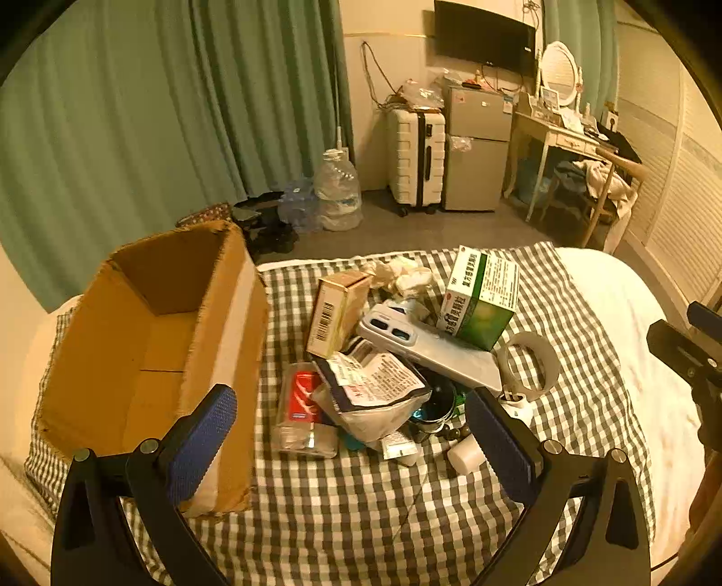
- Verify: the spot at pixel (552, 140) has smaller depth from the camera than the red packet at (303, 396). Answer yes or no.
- No
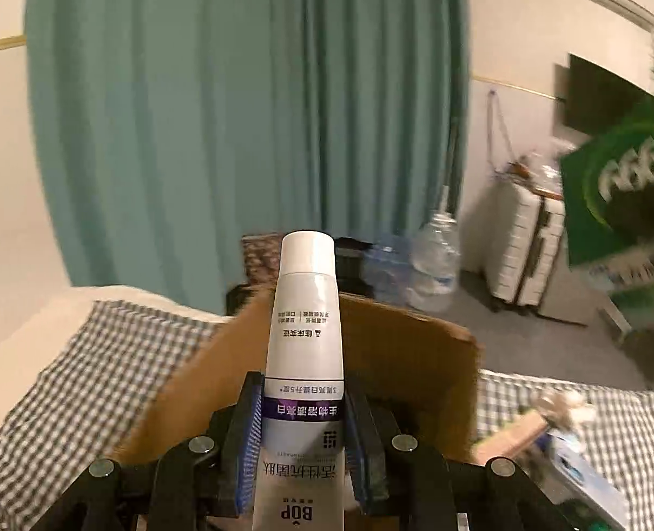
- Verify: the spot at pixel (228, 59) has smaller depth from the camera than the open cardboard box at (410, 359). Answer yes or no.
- No
